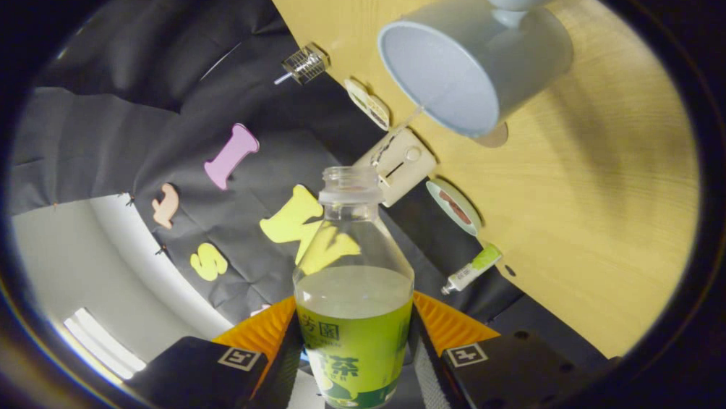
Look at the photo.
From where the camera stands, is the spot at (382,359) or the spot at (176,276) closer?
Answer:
spot at (382,359)
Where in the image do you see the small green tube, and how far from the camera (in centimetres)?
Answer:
(473,268), 57.6 cm
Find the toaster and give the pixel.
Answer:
not in this picture
